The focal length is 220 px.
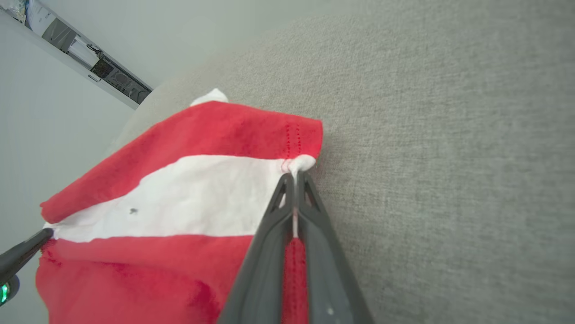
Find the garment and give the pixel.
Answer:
(179, 198)

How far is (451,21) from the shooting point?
0.132 meters

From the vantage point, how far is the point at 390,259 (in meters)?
0.087

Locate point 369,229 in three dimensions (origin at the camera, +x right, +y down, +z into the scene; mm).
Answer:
(36, 30, 96)

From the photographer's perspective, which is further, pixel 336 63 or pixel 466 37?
pixel 336 63

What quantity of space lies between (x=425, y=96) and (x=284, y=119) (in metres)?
0.075

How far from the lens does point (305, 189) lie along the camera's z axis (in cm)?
9.4

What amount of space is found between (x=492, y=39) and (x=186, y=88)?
35.6 centimetres

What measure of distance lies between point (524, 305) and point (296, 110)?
0.144 m

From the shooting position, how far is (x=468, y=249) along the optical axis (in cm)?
7.6

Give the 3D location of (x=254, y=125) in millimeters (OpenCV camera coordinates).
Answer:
(-19, -20, 129)

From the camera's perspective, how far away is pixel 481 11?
0.123 m

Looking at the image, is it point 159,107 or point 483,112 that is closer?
point 483,112

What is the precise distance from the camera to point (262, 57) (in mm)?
248

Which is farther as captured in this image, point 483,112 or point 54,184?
point 54,184

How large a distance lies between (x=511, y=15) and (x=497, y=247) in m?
0.126

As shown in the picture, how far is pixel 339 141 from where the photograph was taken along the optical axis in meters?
0.128

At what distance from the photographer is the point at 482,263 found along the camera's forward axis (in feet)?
0.237
